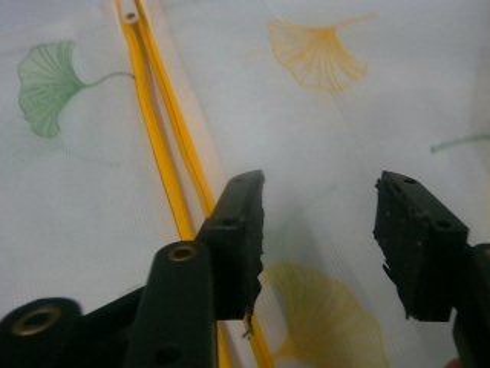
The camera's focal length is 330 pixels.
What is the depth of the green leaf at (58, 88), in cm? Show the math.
Real size ≈ 3.0 cm
Opposite edges: (20, 88), (80, 88)
Size in pixels = 80 - 20 = 60 px
Depth = focal length · real size / size in pixels = 330 · 3.0 / 60 = 16.5 cm
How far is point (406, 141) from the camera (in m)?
0.157
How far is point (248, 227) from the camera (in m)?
0.080
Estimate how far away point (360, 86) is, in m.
0.168
